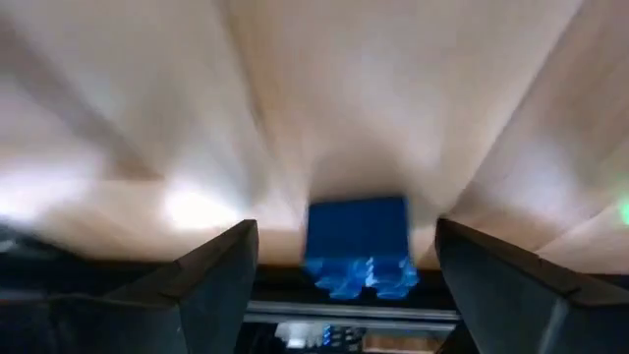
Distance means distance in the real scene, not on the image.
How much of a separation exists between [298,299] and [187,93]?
0.124 metres

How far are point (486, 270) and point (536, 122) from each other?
3.7cm

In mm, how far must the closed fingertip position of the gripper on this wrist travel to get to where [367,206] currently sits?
15

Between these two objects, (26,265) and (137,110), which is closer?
(137,110)

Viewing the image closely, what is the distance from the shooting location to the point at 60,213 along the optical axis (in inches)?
4.98

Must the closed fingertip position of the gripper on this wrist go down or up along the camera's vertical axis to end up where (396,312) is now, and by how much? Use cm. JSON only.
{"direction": "down", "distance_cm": 4.6}

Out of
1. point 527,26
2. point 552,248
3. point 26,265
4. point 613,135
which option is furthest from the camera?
point 26,265

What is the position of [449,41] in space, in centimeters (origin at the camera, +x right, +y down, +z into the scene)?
(2.1, -2.2, 5.1)

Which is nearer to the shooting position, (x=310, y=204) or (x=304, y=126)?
(x=304, y=126)

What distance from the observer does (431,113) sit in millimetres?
65

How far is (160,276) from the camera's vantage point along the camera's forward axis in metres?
0.067

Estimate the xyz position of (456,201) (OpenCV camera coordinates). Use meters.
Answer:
(0.042, 0.007, 0.098)

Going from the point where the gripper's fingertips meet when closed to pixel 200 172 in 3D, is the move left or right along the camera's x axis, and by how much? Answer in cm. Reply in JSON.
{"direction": "left", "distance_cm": 4.5}

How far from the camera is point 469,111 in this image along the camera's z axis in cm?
6.4

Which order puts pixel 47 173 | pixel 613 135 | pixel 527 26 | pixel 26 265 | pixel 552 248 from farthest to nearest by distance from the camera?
pixel 26 265
pixel 552 248
pixel 47 173
pixel 613 135
pixel 527 26

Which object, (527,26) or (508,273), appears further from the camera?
(508,273)

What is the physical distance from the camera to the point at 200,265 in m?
0.072

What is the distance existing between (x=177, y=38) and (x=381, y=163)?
0.174 ft

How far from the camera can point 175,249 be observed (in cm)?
15.9

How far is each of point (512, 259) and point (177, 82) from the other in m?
0.083

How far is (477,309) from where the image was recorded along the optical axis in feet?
0.274

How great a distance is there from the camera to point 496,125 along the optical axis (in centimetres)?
6.7

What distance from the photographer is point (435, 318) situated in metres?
0.154

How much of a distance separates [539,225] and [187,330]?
11.4cm

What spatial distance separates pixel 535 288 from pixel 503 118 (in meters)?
0.035

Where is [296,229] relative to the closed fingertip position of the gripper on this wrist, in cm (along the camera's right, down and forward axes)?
(-2.0, 0.2, 1.7)

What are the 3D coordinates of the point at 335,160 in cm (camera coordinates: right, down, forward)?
(0.4, -0.4, 8.2)
